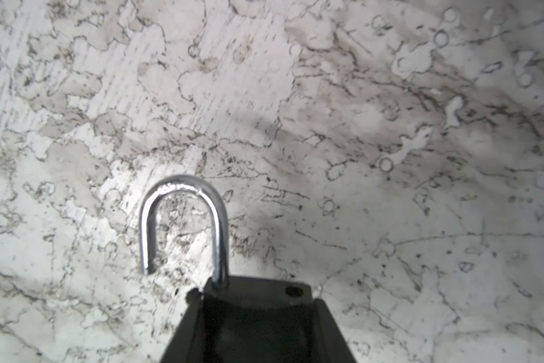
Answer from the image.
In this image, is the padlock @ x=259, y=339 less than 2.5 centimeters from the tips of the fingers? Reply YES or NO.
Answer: YES
